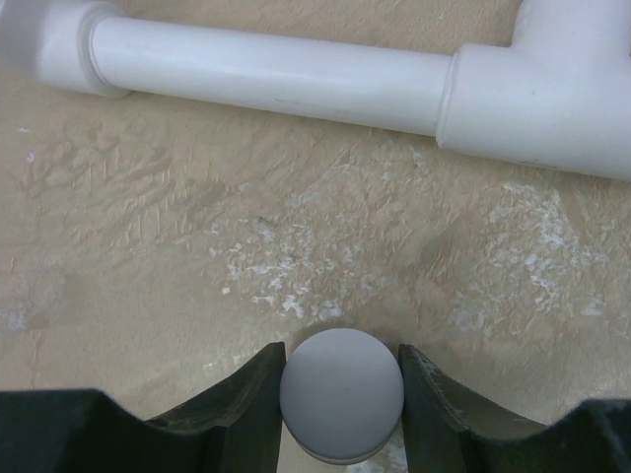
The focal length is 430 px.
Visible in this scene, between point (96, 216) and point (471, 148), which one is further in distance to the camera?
point (96, 216)

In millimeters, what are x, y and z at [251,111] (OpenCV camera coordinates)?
(-25, -49, 172)

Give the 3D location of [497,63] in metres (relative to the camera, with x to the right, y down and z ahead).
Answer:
(0.053, -0.050, 0.120)

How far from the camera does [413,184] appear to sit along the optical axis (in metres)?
0.154

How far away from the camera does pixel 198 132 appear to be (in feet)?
0.583

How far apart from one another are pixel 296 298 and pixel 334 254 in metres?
0.022

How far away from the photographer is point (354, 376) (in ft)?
0.431

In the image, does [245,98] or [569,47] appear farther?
[245,98]

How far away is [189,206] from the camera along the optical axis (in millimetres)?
176

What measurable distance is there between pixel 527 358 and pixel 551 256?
0.117 ft

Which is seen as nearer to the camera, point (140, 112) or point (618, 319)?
point (618, 319)

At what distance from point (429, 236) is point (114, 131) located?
5.43 inches

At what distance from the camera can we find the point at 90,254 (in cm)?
18.7

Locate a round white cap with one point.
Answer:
[343, 394]

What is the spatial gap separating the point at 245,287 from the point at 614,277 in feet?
0.432

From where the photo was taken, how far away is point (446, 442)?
0.264 ft

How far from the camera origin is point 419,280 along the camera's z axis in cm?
15.1

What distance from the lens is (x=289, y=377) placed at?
5.23 inches
